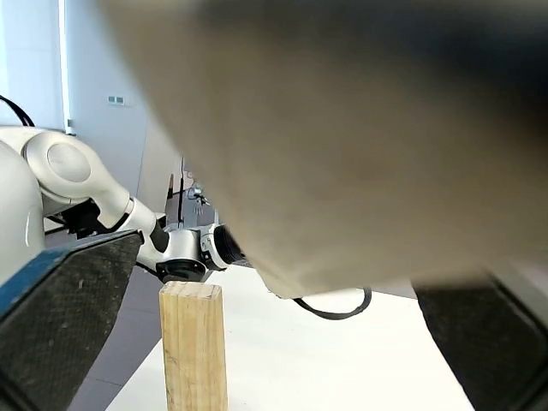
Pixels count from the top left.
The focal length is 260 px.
Input: Guess how far point 464,381 is from the lens. Answer in a sentence.
Output: Its depth is about 0.080 m.
Input: Between point 65,206 and point 32,349, how far is it? Tell me briefly.
Output: Straight line: 0.271 m.
Input: Does point 65,206 sit beyond the 0.5 m mark from the camera? Reply YES or NO.
Output: NO
Input: how far apart point 464,381 and point 14,390
Answer in a sentence.
Output: The distance is about 0.130 m.
Input: For this image, determine the depth of point 96,195. Answer in a sentence.
Output: It's roughly 0.312 m from the lens.
Input: What is the direct line distance between point 31,327 and point 96,195? Answer in a sentence.
Output: It's about 0.292 m.
Input: Tell me the distance from the camera to point 32,349. Answer in a sentence.
Output: That's 0.068 m.
Input: What's the distance to point 31,327 from the camera position? Tell me briefly.
Output: 0.066 m or so.
